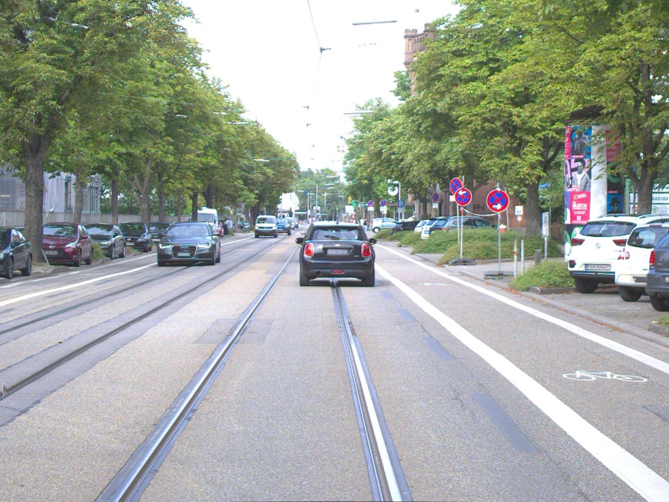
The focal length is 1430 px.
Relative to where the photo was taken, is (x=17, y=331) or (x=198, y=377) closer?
(x=198, y=377)

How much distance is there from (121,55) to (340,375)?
115 feet

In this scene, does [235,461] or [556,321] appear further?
[556,321]

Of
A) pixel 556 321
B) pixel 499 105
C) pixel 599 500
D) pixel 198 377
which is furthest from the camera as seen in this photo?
pixel 499 105

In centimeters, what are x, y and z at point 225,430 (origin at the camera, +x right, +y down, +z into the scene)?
(-78, 127, 1025)

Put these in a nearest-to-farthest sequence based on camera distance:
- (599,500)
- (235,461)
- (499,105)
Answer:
1. (599,500)
2. (235,461)
3. (499,105)

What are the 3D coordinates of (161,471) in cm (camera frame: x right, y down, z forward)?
(-106, 134, 878)

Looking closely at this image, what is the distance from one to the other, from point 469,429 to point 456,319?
1143 centimetres

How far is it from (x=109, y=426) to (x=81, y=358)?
17.9 feet

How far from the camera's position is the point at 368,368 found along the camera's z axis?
14.6 meters

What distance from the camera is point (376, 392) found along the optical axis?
12266 mm

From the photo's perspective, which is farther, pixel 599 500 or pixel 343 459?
pixel 343 459

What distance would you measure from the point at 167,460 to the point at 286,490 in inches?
58.3

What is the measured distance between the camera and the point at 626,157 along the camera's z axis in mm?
36584

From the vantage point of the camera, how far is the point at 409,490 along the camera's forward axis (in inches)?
314

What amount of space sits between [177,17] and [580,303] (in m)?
19.7

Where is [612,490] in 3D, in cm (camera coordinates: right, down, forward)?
(158, 135, 815)

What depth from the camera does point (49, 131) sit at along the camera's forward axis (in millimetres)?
40859

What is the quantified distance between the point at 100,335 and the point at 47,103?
22448 mm

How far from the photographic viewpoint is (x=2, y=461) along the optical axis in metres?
8.81

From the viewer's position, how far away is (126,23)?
138 feet

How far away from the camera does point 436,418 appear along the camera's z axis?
11.0m

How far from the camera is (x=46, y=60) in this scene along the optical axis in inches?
1557
